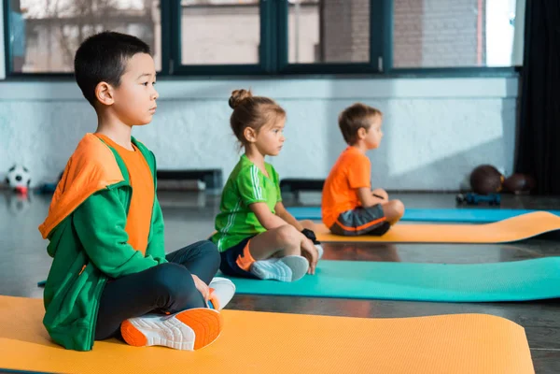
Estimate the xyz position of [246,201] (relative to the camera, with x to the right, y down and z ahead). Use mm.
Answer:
(-113, 49, 2352)

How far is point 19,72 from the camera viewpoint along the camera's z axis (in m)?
6.11

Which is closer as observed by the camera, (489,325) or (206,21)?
(489,325)

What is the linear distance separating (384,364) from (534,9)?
468 cm

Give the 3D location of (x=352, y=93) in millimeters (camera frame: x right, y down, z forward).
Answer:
(602, -773, 5746)

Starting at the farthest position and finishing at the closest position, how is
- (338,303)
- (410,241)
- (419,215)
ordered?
1. (419,215)
2. (410,241)
3. (338,303)

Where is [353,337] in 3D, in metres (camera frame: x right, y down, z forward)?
(0.17, 0.35, 1.62)

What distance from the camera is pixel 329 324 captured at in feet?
5.68

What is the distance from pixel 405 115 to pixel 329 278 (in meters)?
3.62

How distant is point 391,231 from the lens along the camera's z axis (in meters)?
3.49

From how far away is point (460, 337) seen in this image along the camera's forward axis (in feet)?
5.25

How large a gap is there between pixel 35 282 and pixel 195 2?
4015 millimetres

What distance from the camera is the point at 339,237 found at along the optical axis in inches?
132

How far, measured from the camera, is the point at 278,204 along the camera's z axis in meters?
2.66

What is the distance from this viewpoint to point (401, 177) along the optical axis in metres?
5.80

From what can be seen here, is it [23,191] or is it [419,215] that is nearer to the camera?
[419,215]

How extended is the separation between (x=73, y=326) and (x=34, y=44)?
16.8 ft

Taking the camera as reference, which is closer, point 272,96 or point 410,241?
point 410,241

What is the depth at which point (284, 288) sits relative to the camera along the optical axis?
220 centimetres

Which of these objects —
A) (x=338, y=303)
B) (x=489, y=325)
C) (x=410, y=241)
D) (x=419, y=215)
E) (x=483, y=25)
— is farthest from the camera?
(x=483, y=25)

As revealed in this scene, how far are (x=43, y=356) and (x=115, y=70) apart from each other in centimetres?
64

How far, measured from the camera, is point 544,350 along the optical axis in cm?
156

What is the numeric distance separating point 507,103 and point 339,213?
2.88 m
